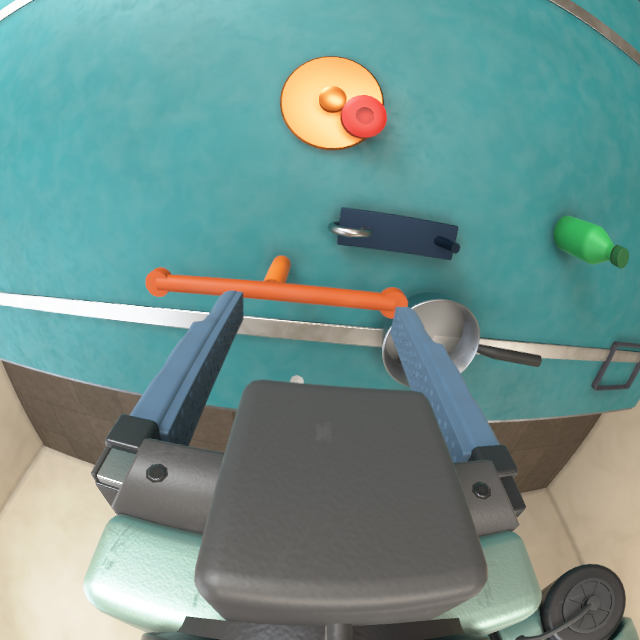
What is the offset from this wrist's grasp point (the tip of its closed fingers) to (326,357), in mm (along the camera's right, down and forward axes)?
(12, 70, 386)

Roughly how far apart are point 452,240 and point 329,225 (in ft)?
0.622

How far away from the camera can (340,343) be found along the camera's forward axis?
536 millimetres

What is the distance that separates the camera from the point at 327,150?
0.400 metres

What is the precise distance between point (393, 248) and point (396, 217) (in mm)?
47

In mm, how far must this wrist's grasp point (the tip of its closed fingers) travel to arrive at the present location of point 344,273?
325

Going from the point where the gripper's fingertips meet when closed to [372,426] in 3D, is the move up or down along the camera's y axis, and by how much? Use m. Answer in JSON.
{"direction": "down", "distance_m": 0.019}

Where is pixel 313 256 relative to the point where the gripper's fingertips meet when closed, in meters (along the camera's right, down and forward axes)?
(-0.009, -0.092, 0.303)

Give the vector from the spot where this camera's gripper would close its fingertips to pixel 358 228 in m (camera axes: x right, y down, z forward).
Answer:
(0.055, -0.126, 0.267)

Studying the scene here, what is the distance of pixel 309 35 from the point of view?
12.48 inches

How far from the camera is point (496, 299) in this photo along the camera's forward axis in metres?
0.501

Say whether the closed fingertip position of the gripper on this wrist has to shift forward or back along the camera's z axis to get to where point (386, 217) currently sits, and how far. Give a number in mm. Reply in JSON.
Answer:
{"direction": "forward", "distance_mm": 259}

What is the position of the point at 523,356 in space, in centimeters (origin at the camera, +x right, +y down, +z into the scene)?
(35.3, 6.3, 47.0)

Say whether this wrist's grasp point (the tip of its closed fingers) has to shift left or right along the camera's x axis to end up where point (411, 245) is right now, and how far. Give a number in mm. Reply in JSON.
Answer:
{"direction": "right", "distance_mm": 136}

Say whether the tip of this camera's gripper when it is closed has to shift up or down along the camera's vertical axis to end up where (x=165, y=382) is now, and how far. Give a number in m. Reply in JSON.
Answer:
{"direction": "down", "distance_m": 0.024}

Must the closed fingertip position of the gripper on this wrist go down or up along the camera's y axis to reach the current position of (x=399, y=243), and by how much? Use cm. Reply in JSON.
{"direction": "up", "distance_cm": 10.8}

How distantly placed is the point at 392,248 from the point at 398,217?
0.154ft

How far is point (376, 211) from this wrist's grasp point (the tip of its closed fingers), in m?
0.323

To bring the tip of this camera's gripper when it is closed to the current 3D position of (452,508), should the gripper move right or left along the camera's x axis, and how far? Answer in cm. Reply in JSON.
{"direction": "right", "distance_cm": 1.6}

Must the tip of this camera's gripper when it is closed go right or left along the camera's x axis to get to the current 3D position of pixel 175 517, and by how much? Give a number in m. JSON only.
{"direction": "left", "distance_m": 0.025}
